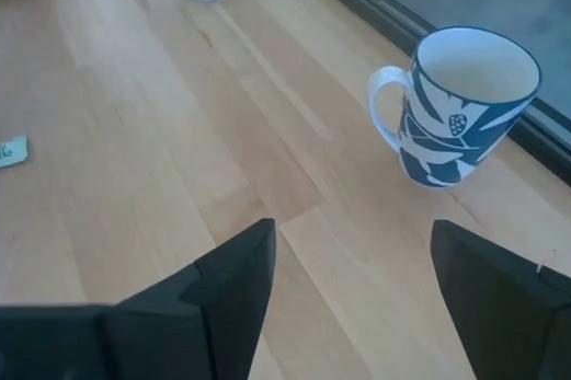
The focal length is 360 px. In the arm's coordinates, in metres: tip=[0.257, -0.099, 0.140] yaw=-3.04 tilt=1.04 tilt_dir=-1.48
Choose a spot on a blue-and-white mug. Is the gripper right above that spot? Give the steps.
Blue-and-white mug: pixel (470, 83)
Going straight down, the gripper lands at: (333, 360)
Offset right in the picture ≈ 0.112 m
Offset up in the picture ≈ 0.188 m
Picture right, in the arm's axes = (cos(yaw), sin(yaw)) = (cos(-3.04), sin(-3.04)) = (-0.995, -0.101)
Picture up, in the arm's axes = (-sin(yaw), cos(yaw)) = (0.101, -0.995)
Move = offset right * picture right + offset up * picture up = 0.112 * (-0.995, -0.101) + 0.188 * (0.101, -0.995) = (-0.092, -0.198) m
New position = tip + move = (0.257, -0.099) + (-0.092, -0.198) = (0.165, -0.297) m
Length of the move = sqrt((-0.092)^2 + (-0.198)^2) = 0.218 m
Lined up (within 0.02 m)? 0.218 >= 0.02, so no
